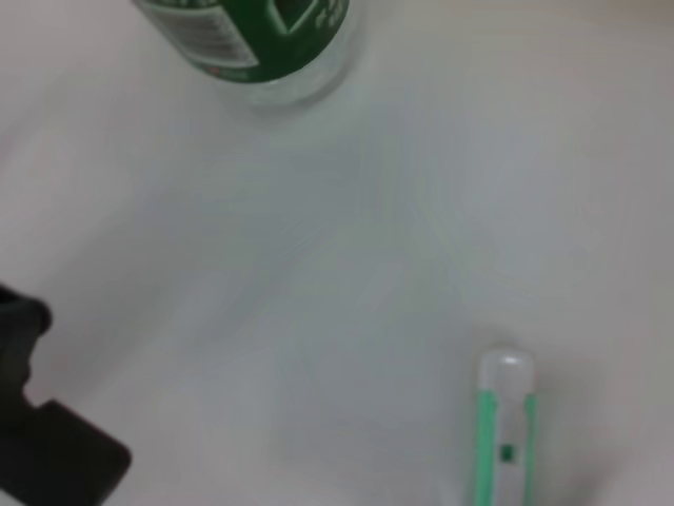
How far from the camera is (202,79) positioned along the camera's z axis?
220 millimetres

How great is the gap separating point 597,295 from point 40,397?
18.1 centimetres

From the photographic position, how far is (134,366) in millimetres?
209

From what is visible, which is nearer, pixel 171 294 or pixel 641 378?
pixel 641 378

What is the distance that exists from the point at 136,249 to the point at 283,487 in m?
0.09

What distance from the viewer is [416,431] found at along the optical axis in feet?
0.64

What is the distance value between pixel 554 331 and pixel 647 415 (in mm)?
34

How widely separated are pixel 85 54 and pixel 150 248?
0.246ft

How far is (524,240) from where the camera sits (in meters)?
0.20

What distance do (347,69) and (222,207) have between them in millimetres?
62

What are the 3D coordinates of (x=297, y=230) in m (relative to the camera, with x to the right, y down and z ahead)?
(-0.015, -0.008, 0.208)

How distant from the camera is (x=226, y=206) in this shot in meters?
0.21

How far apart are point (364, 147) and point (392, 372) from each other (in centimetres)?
7.3

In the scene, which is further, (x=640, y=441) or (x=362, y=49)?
(x=362, y=49)

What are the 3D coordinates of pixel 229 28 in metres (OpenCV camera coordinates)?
(-0.028, -0.054, 0.155)

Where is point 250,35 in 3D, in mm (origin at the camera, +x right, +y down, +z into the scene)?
(-23, -54, 159)

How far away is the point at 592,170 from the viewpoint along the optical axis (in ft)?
0.65

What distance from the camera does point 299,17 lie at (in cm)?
16.3

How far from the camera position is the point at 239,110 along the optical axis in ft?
0.71

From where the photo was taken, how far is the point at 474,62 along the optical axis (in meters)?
0.21
